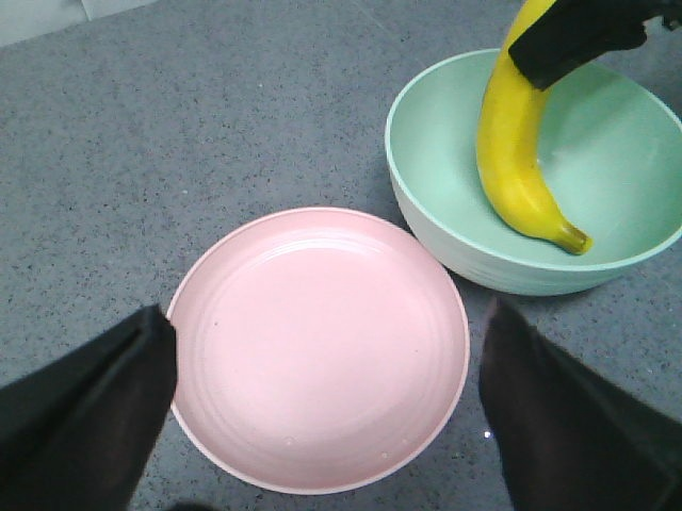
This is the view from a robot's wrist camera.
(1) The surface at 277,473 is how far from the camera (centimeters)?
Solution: 29.3
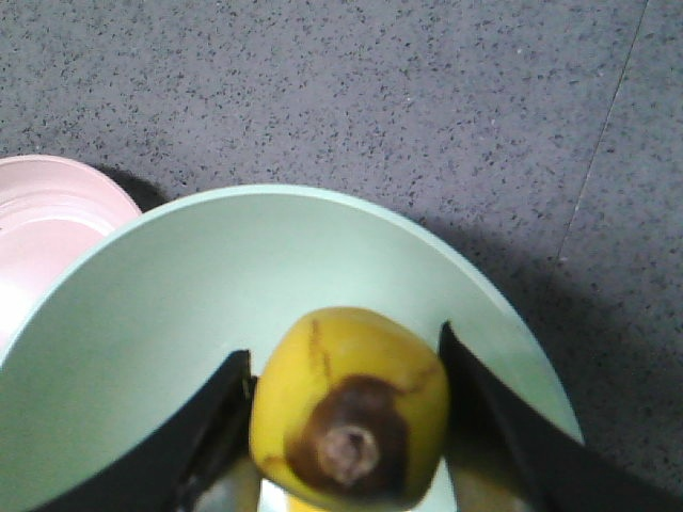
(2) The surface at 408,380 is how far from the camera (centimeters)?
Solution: 8.5
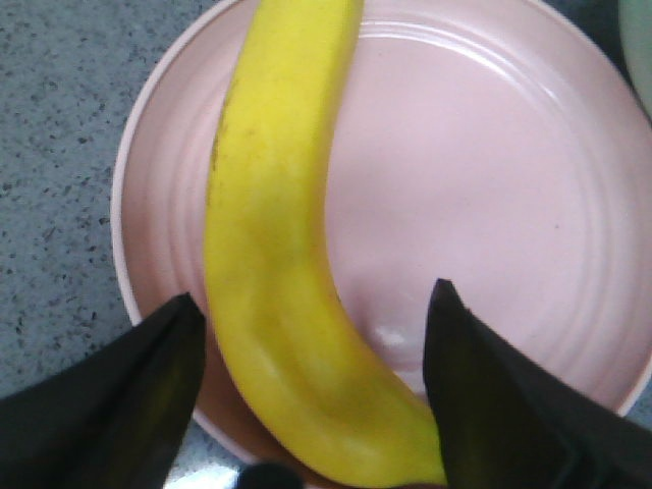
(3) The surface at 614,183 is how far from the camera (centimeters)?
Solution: 19.8
